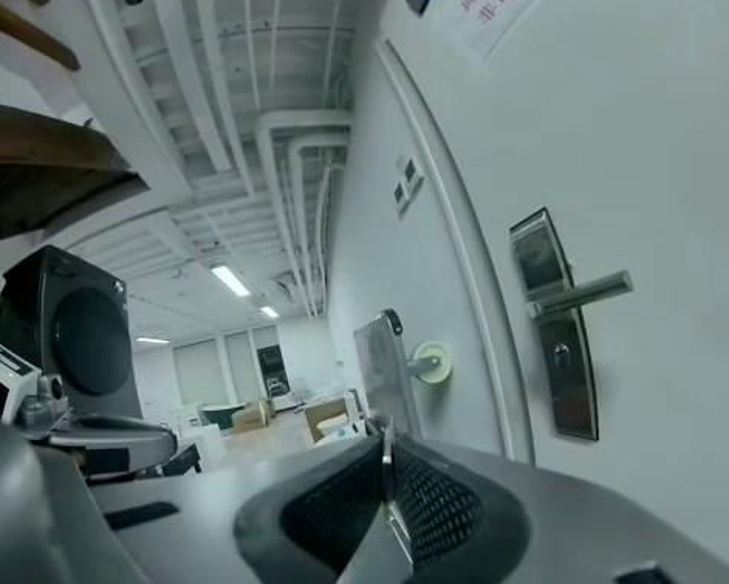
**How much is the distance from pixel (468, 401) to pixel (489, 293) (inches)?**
12.9 inches

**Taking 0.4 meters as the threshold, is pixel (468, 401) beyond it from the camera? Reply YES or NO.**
YES

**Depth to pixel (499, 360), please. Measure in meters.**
0.413 meters

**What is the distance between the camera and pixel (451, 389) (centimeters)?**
64.3 centimeters

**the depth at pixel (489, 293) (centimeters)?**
42.3 centimeters

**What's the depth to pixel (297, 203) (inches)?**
71.2 inches

